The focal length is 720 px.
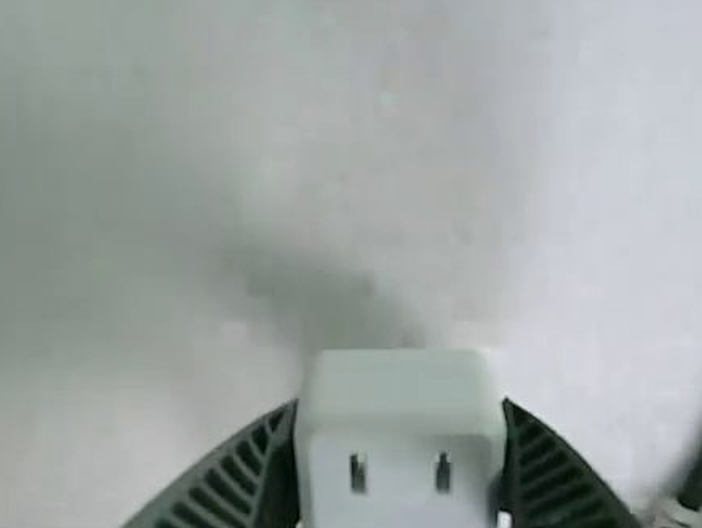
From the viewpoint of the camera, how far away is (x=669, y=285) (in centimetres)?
12.9

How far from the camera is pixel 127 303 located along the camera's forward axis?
0.132 meters

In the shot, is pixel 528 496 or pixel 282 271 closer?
pixel 528 496

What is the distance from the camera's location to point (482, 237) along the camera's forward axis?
127mm

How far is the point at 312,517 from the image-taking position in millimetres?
113

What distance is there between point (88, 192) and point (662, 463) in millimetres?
119

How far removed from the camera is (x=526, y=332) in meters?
0.132

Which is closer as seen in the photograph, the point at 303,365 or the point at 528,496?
the point at 528,496

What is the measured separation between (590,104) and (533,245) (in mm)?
25

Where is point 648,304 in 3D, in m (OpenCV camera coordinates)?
(0.054, 0.007, 0.130)

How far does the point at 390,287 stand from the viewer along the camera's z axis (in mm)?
130

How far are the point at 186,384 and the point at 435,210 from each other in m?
0.057

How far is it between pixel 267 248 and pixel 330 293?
0.045 ft

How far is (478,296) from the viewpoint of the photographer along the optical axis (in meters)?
0.130

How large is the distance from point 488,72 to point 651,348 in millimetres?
59

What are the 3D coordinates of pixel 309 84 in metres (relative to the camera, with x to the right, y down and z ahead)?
(-0.007, -0.029, 0.119)

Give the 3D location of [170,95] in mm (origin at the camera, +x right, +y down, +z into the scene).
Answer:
(-29, -27, 120)

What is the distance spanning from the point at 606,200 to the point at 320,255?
50mm

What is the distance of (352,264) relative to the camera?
12.9 centimetres

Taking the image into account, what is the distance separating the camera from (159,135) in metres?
0.122
